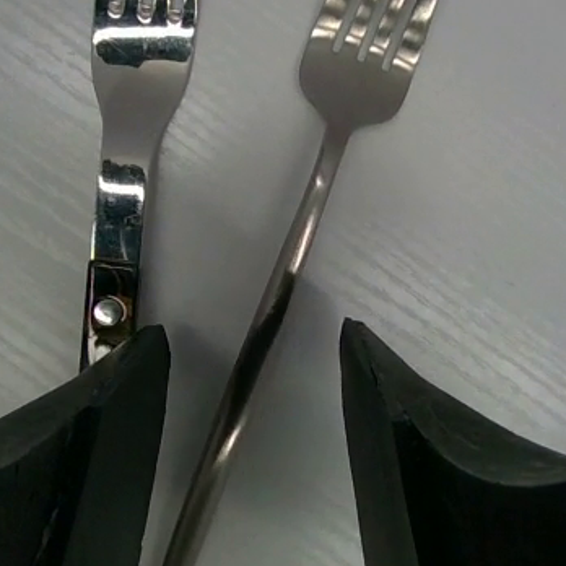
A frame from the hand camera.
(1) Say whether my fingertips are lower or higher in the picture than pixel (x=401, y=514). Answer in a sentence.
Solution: In the picture, the fingertips appear higher than pixel (x=401, y=514).
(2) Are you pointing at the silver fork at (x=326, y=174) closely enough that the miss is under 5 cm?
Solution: yes
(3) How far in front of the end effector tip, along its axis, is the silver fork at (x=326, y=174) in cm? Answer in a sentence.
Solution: The silver fork at (x=326, y=174) lies ahead of the gripper tips, along the gripper axis, by 3.5 cm.
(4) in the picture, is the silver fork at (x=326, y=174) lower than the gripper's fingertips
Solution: No.
